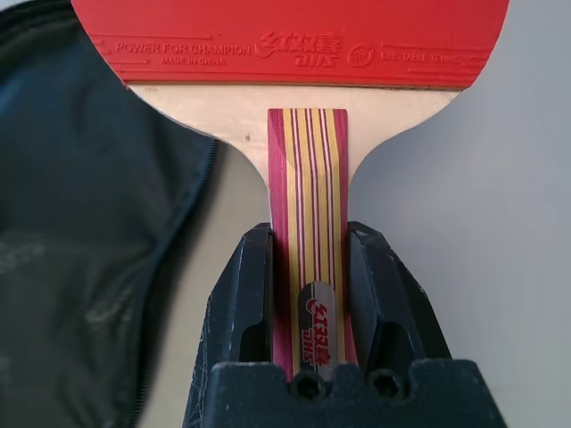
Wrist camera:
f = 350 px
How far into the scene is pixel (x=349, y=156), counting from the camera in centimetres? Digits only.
11.3

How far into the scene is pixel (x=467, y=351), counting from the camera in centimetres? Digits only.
18.6

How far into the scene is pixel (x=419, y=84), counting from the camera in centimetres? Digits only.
11.0

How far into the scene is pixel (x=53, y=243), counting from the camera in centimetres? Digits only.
19.3

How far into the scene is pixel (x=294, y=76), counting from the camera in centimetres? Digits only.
10.7

